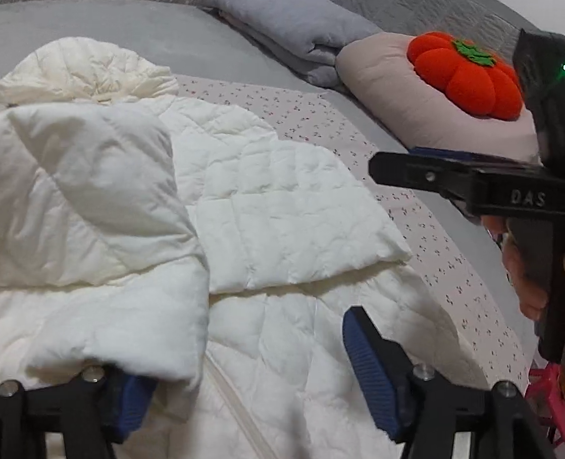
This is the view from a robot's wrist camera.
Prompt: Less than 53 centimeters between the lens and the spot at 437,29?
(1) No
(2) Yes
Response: 1

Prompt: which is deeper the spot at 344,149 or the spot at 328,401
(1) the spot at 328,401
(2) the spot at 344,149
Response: 2

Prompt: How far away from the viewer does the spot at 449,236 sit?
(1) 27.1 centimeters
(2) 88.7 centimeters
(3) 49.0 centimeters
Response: 3

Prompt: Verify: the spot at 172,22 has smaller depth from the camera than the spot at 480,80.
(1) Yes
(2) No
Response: 2

